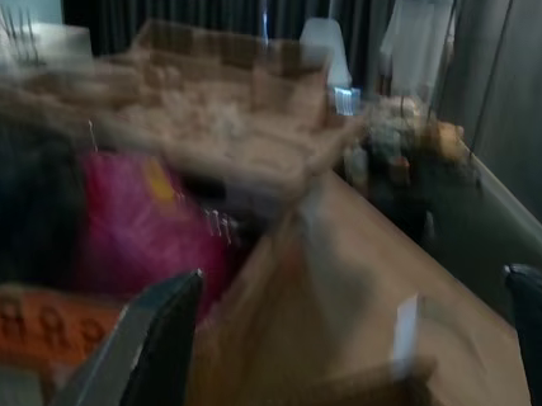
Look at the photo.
Q1. Could you estimate how far the spot at pixel 187,296 is from the camera in inches? Reply in plain English.
A1. 3.8 inches or so.

Q2. Compute the norm of the vector from the spot at pixel 90,367 to the spot at pixel 163,107. Measure in inches. Reply in plain English.
A2. roughly 19.8 inches

Q3. what depth is the spot at pixel 90,367 at
Measure in inches. Reply in plain English.
A3. 3.0 inches, roughly.

Q4. what is distance of the spot at pixel 163,107 to the camera
Measure in inches. Reply in plain English.
A4. 21.8 inches.

Q5. Could you tell me how far apart the spot at pixel 100,386 and the spot at pixel 151,336 really are in inches? Reply in plain English.
A5. roughly 0.4 inches

